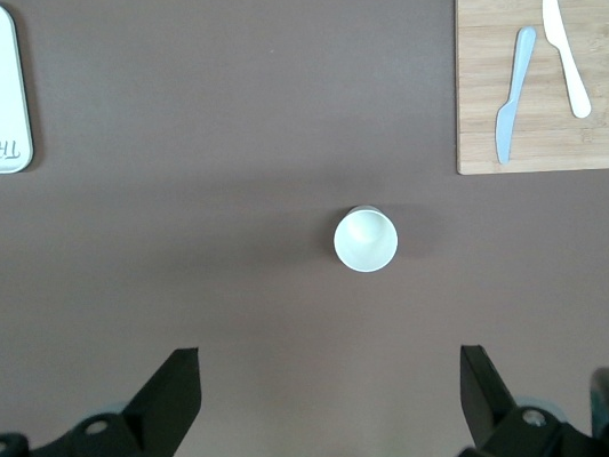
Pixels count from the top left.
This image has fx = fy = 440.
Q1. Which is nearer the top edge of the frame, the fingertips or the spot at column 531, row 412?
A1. The fingertips are nearer the top of the frame than the spot at column 531, row 412.

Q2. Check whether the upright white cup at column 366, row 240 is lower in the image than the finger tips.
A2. No.

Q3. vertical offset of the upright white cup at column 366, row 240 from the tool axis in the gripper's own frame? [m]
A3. Move the gripper 0.054 m down.

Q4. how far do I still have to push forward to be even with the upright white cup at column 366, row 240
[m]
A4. Roughly 0.426 m ahead of the tips.

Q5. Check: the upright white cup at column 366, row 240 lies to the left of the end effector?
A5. no

